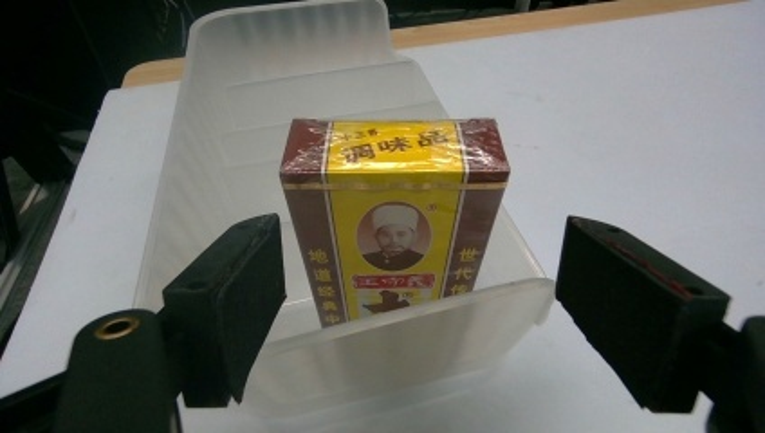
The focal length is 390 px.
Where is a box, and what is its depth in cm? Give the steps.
Position in the image: (394, 184)
Endpoints: (295, 226), (507, 175)
Apparent size = sqrt((507 - 295)^2 + (226 - 175)^2) = 218 px
Actual size ≈ 5.9 cm
Depth = focal length * actual size / apparent size = 390 * 5.9 / 218 = 10.6 cm
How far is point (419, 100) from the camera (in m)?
0.270
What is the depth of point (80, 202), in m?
0.265
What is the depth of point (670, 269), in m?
0.073
